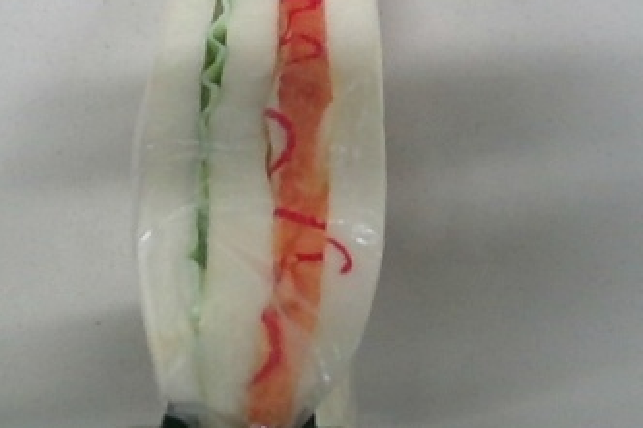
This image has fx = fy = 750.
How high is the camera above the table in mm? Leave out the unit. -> 218
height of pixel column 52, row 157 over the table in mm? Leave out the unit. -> 0
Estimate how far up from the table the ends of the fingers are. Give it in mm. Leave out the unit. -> 72
